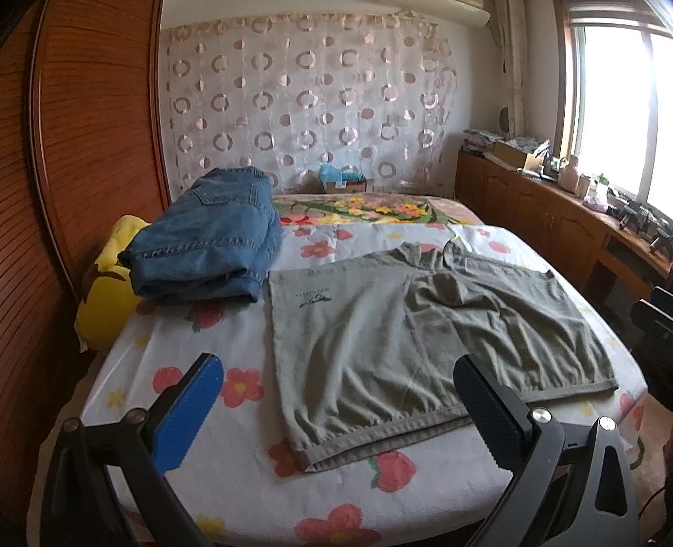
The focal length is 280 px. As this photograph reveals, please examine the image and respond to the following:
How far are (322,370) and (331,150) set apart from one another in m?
2.012

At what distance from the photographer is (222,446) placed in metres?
0.169

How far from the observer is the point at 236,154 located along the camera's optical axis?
1.862 meters

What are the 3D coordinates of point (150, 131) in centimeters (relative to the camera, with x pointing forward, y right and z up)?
(87.0, -80.1, 61.1)

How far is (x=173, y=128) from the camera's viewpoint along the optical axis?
5.358ft

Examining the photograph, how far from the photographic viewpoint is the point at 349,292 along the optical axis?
34.1 centimetres

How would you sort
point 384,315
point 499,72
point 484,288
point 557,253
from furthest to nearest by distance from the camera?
point 499,72 > point 557,253 > point 484,288 > point 384,315

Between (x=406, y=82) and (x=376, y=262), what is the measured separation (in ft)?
6.460

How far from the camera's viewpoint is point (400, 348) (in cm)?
26.2

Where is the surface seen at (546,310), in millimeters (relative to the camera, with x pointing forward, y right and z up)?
(286, 278, -49)

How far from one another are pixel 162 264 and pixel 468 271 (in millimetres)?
401

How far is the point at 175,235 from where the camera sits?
278mm

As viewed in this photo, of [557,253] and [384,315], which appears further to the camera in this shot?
[557,253]

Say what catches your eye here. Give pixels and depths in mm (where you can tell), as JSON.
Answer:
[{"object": "wooden wardrobe", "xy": [72, 159]}, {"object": "small box", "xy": [344, 183], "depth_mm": 1935}, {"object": "flowered bedsheet", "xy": [168, 351], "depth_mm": 245}, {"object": "yellow plush toy", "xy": [108, 289], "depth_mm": 424}]

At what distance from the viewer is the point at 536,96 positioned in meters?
1.354

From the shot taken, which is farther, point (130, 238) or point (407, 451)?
point (130, 238)

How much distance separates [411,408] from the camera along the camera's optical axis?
0.665 ft

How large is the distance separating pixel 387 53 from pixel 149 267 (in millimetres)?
2154
